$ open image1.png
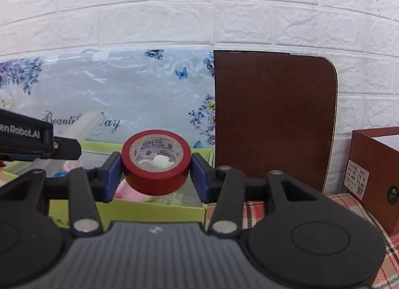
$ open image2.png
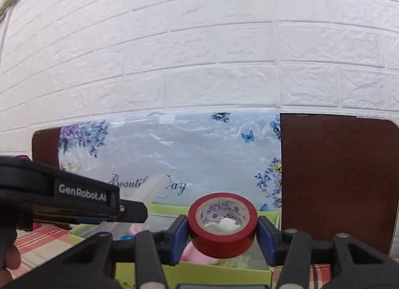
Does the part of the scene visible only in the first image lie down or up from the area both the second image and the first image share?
down

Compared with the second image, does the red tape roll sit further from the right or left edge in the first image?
right

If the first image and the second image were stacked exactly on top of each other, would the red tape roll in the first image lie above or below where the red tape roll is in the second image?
above

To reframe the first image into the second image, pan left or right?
left

